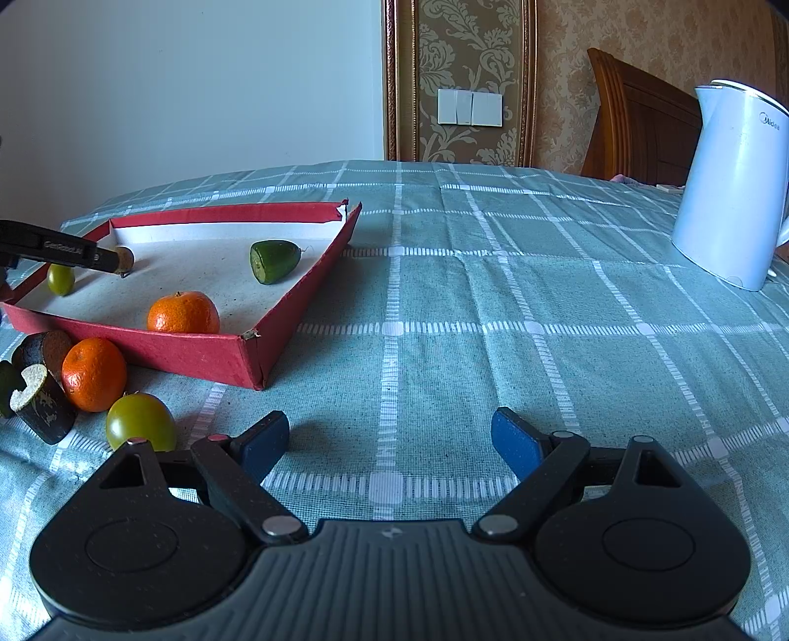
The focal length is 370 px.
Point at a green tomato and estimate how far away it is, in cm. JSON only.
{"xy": [135, 414], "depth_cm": 12.9}
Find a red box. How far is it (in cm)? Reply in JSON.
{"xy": [182, 250], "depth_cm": 32.0}
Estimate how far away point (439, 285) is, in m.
0.261
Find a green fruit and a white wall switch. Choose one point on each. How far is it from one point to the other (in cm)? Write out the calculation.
Green fruit: pixel (272, 259), depth ≈ 25.0 cm
White wall switch: pixel (448, 96), depth ≈ 74.2 cm
Offset in the image plane ≈ 54.3 cm
Depth offset = 74.2 - 25.0 = 49.2 cm
Straight-line distance = sqrt(offset in the image plane^2 + depth offset^2) = sqrt(54.3^2 + 49.2^2) = 73.3 cm
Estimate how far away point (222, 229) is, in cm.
33.0
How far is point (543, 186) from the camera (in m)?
0.498
